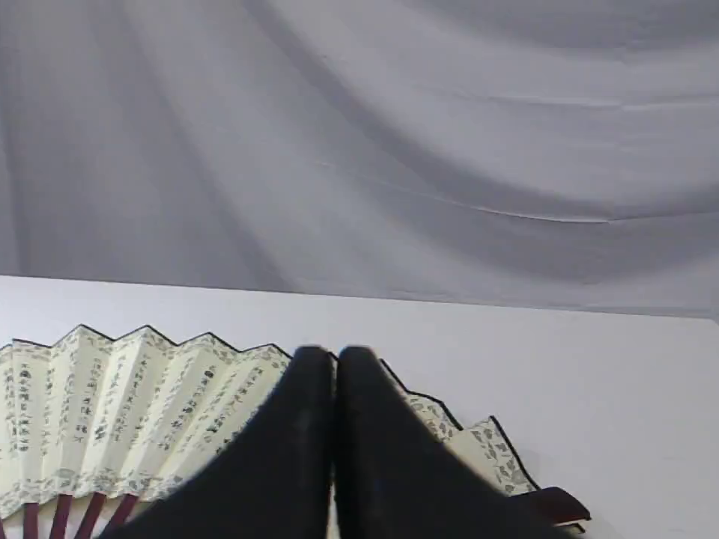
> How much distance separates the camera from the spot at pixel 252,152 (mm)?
About 1441 millimetres from the camera.
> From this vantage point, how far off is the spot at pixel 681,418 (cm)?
54.6 centimetres.
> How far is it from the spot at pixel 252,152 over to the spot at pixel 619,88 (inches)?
Roughly 30.3 inches in a straight line.
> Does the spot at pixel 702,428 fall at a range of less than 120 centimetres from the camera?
Yes
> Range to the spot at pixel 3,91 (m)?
Close to 1.361 metres.
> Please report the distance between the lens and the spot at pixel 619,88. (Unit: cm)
About 141.5 centimetres.
